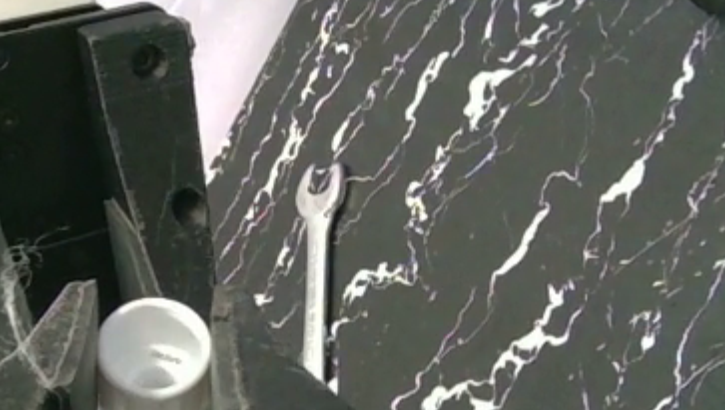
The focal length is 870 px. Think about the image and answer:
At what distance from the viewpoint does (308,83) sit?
0.714m

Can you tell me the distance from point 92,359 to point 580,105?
44.6 cm

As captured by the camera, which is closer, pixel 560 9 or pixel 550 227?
pixel 550 227

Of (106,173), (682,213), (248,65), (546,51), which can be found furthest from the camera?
(248,65)

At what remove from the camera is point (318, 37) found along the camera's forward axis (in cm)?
72.1

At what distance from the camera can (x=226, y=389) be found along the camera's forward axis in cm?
9.5

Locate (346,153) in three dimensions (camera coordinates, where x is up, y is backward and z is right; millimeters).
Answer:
(38, -648, -14)

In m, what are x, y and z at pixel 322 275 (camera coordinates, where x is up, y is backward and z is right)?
(-0.050, -0.620, -0.030)

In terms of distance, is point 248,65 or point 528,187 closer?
point 528,187

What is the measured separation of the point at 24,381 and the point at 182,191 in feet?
0.316

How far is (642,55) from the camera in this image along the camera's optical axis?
49.7 centimetres

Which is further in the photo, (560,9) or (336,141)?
(336,141)

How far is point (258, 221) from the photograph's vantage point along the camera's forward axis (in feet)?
2.305

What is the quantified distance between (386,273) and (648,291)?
7.00 inches

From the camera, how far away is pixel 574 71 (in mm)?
524

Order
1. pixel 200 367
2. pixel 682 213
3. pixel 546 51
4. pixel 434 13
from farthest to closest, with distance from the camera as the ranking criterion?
1. pixel 434 13
2. pixel 546 51
3. pixel 682 213
4. pixel 200 367

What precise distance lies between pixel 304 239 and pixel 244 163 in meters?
0.126

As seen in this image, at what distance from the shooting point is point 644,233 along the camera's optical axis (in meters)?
0.462

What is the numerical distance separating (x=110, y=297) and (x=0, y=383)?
116 mm

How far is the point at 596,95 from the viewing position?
20.06 inches

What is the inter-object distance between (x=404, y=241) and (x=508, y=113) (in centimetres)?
10.4

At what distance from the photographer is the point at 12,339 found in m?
0.163

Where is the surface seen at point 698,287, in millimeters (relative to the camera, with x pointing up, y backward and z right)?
(-38, -435, 152)
